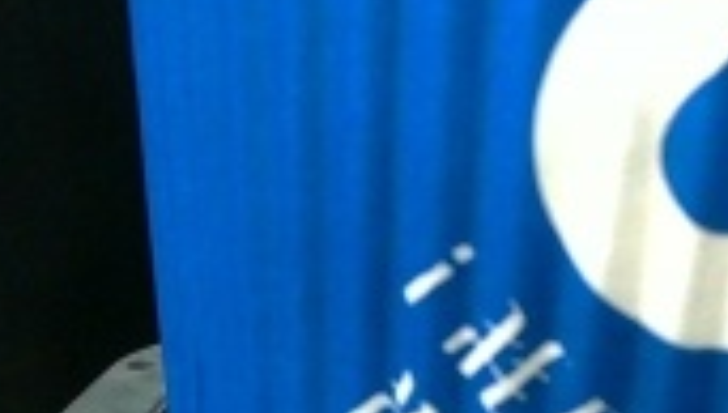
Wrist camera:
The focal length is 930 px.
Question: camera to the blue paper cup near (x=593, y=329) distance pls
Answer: 0.048 meters

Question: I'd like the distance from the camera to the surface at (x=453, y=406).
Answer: 0.052 meters

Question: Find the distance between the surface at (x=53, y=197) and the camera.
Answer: 1.402 meters

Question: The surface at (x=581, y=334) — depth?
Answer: 0.048 meters

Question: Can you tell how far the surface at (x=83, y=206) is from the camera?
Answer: 1.430 meters

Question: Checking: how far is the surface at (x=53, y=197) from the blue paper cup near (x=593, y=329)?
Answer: 1.426 meters

